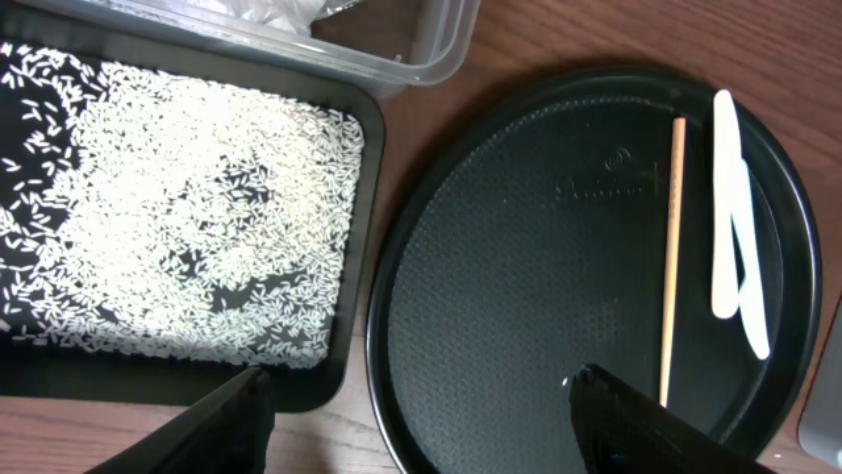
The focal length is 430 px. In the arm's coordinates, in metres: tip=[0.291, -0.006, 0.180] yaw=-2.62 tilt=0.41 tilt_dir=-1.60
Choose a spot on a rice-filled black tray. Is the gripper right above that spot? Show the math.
Rice-filled black tray: at (48, 369)
Spot straight below the gripper: (360, 258)
Gap right in the picture ≈ -0.175 m
Gap up in the picture ≈ -0.058 m
Picture right, in the arm's axes = (cos(yaw), sin(yaw)) = (cos(-2.62), sin(-2.62)) = (-0.867, -0.498)
Picture up, in the arm's axes = (-sin(yaw), cos(yaw)) = (0.498, -0.867)
Move = gap right × picture right + gap up × picture up = -0.175 × (-0.867, -0.498) + (-0.058) × (0.498, -0.867) = (0.123, 0.137) m
Goal = tip + move = (0.291, -0.006) + (0.123, 0.137) = (0.414, 0.131) m
Distance to move = √(0.123² + 0.137²) = 0.184 m
Lined up (within 0.02 m)? 0.184 ≥ 0.02, so no
